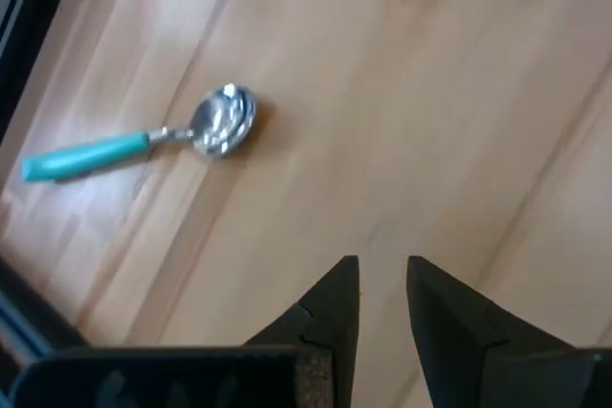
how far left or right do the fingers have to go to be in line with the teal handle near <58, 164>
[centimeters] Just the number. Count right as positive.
-21.3

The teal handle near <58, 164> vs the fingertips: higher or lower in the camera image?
higher

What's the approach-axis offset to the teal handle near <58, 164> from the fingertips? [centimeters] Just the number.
15.0

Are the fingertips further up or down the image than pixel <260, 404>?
up

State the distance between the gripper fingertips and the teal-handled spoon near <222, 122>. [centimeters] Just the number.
14.3

